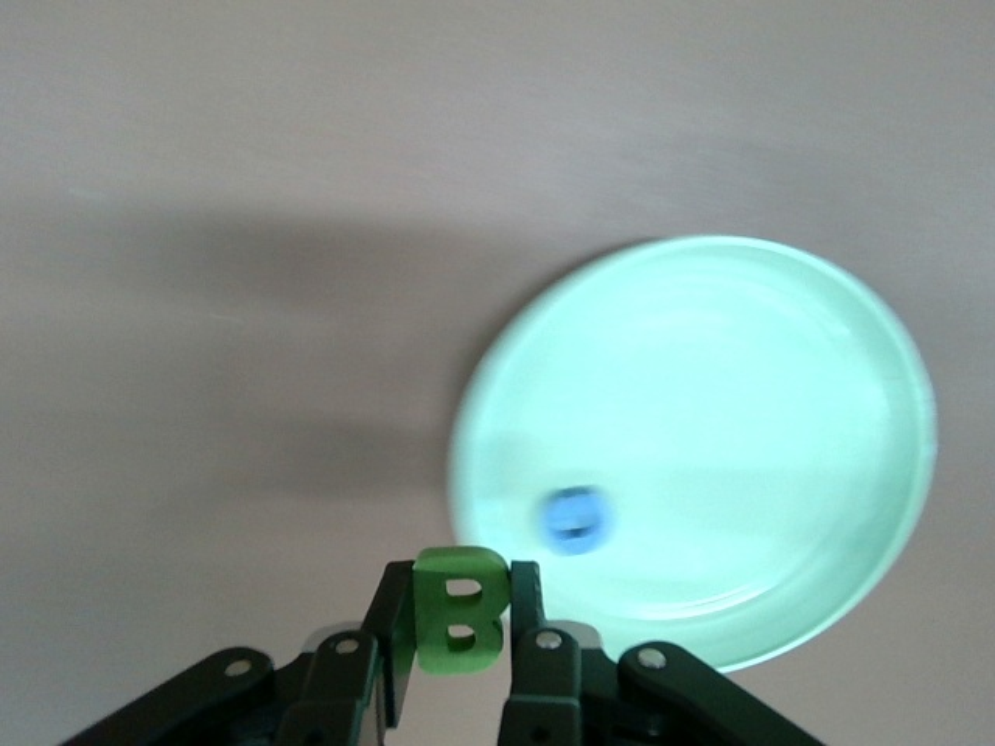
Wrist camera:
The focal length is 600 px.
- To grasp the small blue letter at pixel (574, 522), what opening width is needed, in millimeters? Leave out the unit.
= 31
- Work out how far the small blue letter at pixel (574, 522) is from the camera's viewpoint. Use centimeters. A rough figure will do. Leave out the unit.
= 27
